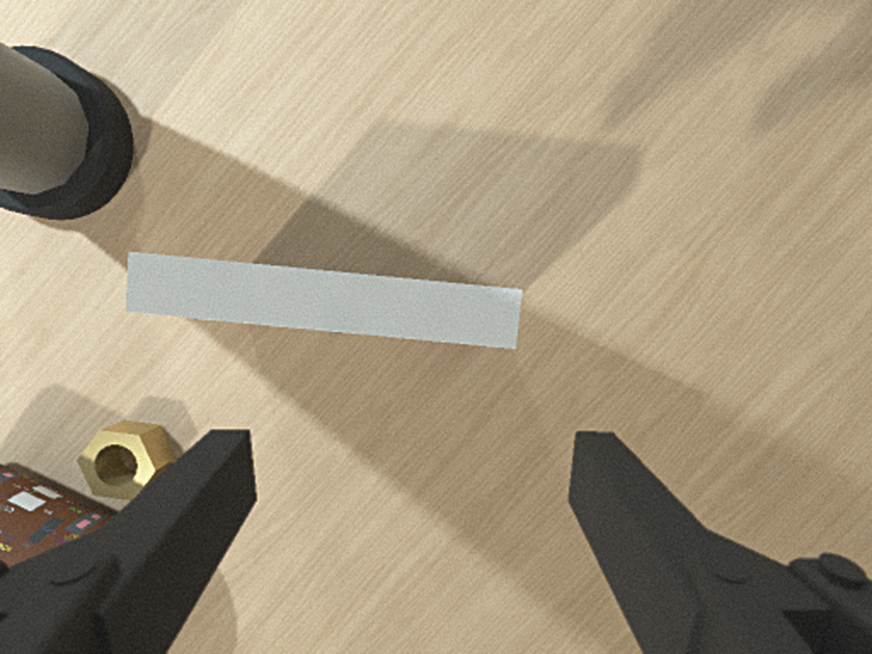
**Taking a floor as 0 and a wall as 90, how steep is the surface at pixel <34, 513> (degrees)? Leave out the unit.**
77

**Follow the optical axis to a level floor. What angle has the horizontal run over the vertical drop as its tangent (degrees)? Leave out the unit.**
4

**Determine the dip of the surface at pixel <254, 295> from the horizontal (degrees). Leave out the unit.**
0

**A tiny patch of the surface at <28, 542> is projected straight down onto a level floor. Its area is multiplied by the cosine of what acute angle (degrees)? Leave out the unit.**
55

